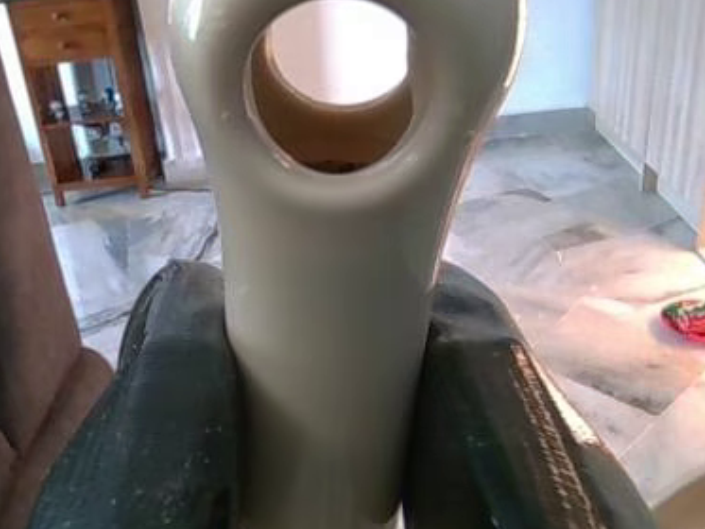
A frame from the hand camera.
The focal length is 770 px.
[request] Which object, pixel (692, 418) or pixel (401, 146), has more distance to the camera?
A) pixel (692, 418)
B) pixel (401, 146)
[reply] A
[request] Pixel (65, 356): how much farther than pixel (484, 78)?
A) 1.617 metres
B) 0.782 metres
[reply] B
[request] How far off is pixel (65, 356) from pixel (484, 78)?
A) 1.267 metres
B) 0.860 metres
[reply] B
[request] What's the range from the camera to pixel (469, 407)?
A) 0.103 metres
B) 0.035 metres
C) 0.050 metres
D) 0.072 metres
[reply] D
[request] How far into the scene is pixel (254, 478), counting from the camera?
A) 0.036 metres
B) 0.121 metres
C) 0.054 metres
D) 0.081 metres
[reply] D
